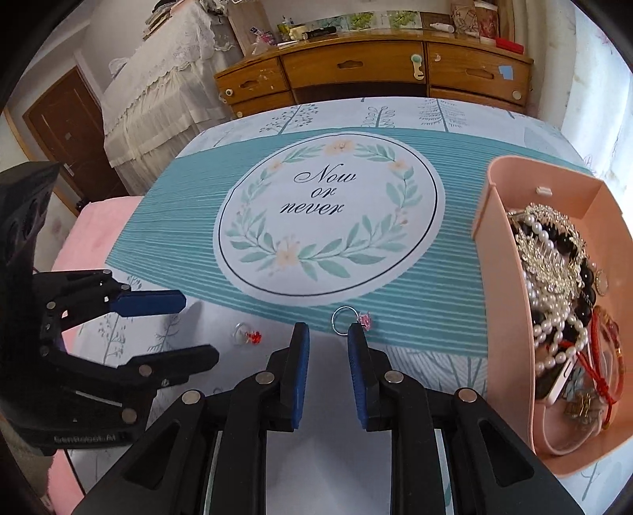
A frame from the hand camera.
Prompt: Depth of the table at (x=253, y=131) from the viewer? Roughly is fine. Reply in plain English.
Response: Depth: 12 in.

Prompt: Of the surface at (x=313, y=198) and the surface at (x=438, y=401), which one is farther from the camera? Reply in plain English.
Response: Farther: the surface at (x=313, y=198)

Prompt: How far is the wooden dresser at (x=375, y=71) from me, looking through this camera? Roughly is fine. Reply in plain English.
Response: Close to 23 in.

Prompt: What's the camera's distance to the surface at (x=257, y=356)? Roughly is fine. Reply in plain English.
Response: That's 5 in.

